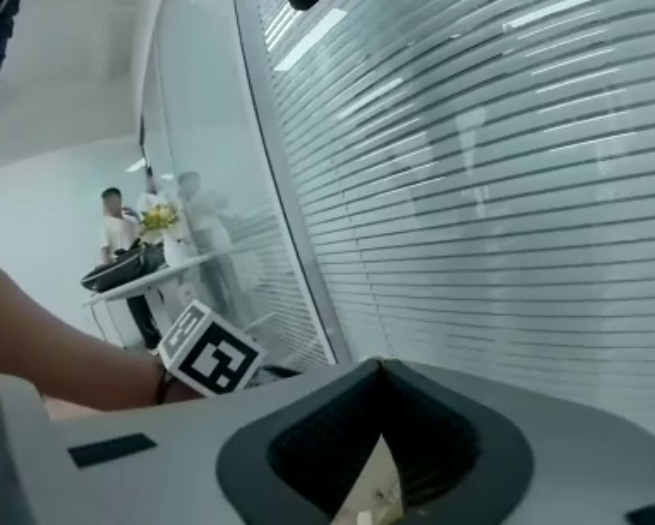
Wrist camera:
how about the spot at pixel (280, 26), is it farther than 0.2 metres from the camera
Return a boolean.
True
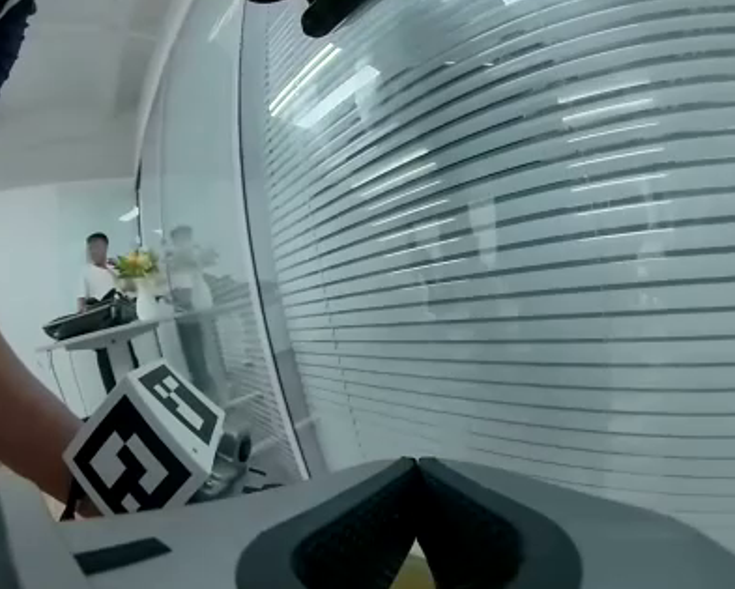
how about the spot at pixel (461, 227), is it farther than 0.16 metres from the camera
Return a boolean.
True
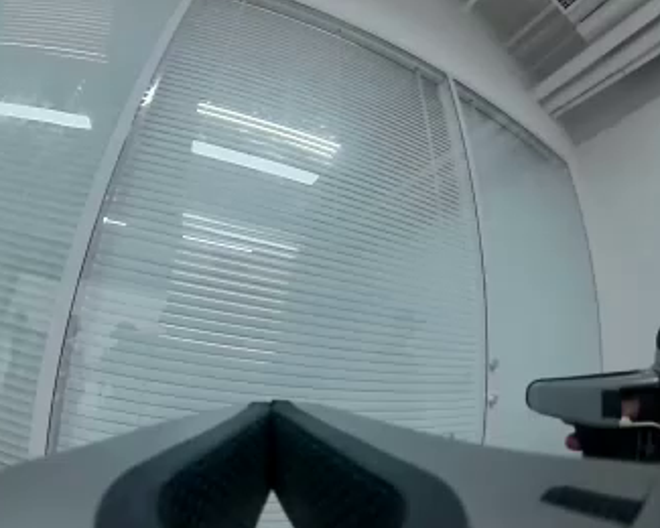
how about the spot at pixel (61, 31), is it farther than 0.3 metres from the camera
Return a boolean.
True
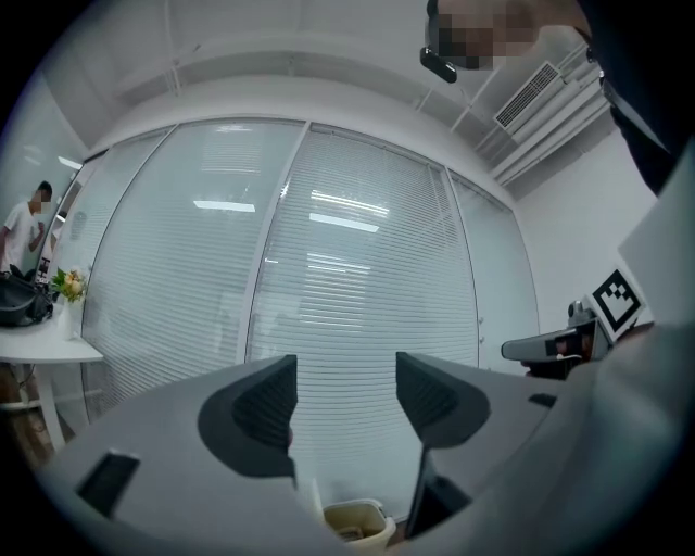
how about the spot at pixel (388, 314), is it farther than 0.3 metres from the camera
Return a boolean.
True
